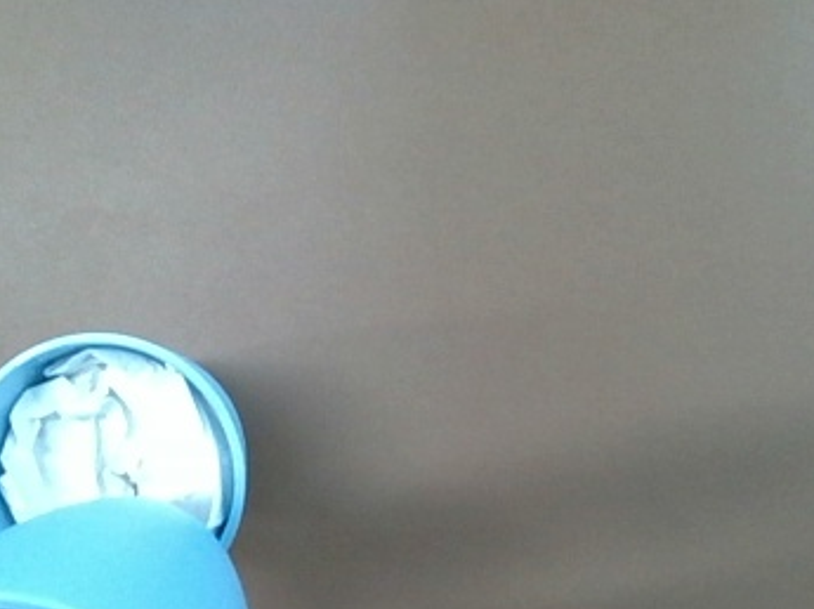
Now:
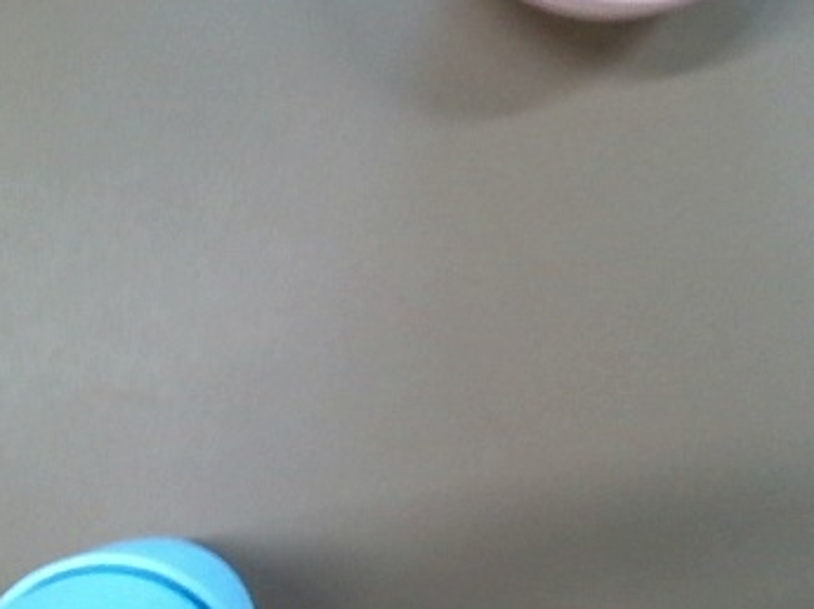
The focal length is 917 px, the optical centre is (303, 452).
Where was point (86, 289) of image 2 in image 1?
[77, 110]
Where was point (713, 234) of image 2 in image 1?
[701, 69]
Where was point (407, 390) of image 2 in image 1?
[394, 219]
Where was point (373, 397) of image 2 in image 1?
[361, 225]
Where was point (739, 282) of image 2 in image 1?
[723, 118]
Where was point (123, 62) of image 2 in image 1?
out of view
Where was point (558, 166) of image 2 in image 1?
out of view
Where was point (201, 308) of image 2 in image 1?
[193, 131]
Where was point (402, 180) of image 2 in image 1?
[395, 5]
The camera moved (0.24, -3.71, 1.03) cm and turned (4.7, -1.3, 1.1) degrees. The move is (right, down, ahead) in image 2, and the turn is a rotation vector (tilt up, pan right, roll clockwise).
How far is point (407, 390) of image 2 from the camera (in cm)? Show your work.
In image 1: (394, 219)
Lens distortion: small
Corrected for the turn = (394, 219) rotated by (-4.7, 1.3, -1.1) degrees = (410, 295)
Parallax in y = 295 - 390 = -95 px
Pixels from centre = 295 - 452 = -157 px
Depth = (focal length · move down - pixels from centre · move ahead) / parallax = (917 · (-3.71) - (-157) · 1.03) / (-95) = (-3402.07 - (-161.71)) / (-95) = -3240.36 / (-95) = 34.1 cm
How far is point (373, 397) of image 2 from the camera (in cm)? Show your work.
In image 1: (361, 225)
Lens distortion: small
Corrected for the turn = (361, 225) rotated by (-4.7, 1.3, -1.1) degrees = (377, 302)
Parallax in y = 302 - 397 = -95 px
Pixels from centre = 302 - 452 = -150 px
Depth = (focal length · move down - pixels from centre · move ahead) / parallax = (917 · (-3.71) - (-150) · 1.03) / (-95) = (-3402.07 - (-154.5)) / (-95) = -3247.57 / (-95) = 34.2 cm
